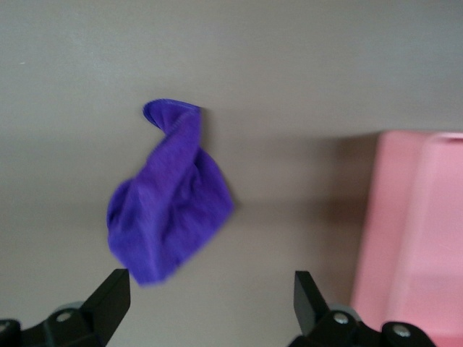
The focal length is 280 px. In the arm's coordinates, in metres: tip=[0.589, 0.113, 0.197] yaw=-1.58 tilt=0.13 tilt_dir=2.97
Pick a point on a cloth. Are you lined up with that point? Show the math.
Cloth: pixel (166, 211)
Spot straight below the gripper: (226, 185)
Error right in the picture: about -0.071 m
Error up in the picture: about -0.026 m
Picture right, in the arm's axes = (cos(yaw), sin(yaw)) = (cos(-1.58), sin(-1.58)) = (-0.009, -1.000)
Picture up, in the arm's axes = (-sin(yaw), cos(yaw)) = (1.000, -0.009)
Move = error right * picture right + error up * picture up = -0.071 * (-0.009, -1.000) + (-0.026) * (1.000, -0.009) = (-0.025, 0.071) m
Target = tip + move = (0.589, 0.113) + (-0.025, 0.071) = (0.564, 0.184) m
Distance to move = sqrt((-0.025)^2 + 0.071^2) = 0.075 m
Lined up (within 0.02 m)? 0.075 >= 0.02, so no
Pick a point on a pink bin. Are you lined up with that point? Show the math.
Pink bin: pixel (409, 281)
Spot straight below the gripper: (226, 185)
Error right in the picture: about 0.255 m
Error up in the picture: about -0.149 m
Picture right, in the arm's axes = (cos(yaw), sin(yaw)) = (cos(-1.58), sin(-1.58)) = (-0.009, -1.000)
Picture up, in the arm's axes = (-sin(yaw), cos(yaw)) = (1.000, -0.009)
Move = error right * picture right + error up * picture up = 0.255 * (-0.009, -1.000) + (-0.149) * (1.000, -0.009) = (-0.151, -0.254) m
Target = tip + move = (0.589, 0.113) + (-0.151, -0.254) = (0.438, -0.141) m
Distance to move = sqrt((-0.151)^2 + (-0.254)^2) = 0.295 m
Lined up (within 0.02 m)? 0.295 >= 0.02, so no
